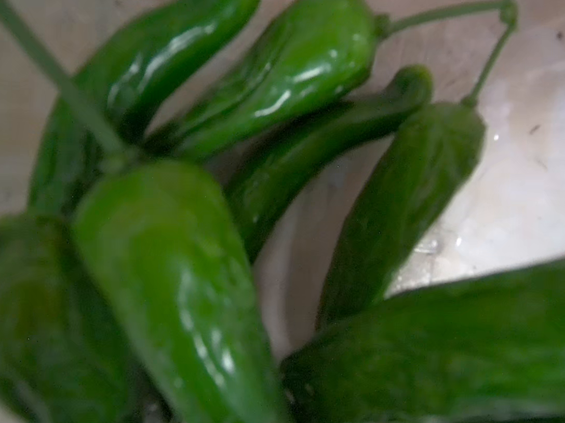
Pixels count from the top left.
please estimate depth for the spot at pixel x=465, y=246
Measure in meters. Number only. 0.102
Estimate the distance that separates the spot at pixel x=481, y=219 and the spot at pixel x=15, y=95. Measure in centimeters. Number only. 12.5
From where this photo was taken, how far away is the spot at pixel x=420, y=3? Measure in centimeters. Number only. 9.0
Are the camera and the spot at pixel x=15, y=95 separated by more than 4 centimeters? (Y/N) Y
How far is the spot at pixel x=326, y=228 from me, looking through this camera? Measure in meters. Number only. 0.098
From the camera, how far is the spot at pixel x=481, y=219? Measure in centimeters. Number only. 10.1
